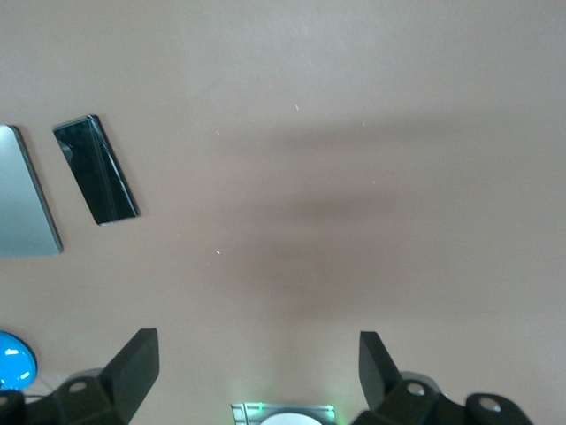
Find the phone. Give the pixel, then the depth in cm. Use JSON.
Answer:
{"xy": [95, 169], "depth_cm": 50.8}

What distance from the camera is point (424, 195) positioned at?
47.7cm

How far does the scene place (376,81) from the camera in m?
0.430

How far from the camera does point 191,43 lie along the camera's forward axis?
1.430 ft

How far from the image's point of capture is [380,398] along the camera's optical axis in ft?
0.385

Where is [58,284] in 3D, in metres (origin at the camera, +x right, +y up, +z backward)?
(-0.405, -0.127, -0.607)

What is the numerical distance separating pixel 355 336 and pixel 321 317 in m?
0.067

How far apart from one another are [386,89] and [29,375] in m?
0.830

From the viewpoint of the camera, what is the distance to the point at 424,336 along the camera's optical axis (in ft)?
1.849

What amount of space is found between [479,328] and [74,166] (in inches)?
26.79

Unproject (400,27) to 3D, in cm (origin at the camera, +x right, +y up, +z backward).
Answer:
(13.7, 22.2, -40.5)

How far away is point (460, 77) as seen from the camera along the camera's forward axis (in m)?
0.417

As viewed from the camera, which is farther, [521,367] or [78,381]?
[521,367]

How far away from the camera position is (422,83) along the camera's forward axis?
0.425 meters

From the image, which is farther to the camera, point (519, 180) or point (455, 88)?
point (519, 180)

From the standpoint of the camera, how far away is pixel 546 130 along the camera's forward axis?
0.429 metres

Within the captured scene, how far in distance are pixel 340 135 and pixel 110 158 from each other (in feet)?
1.094

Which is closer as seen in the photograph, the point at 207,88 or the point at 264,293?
the point at 207,88
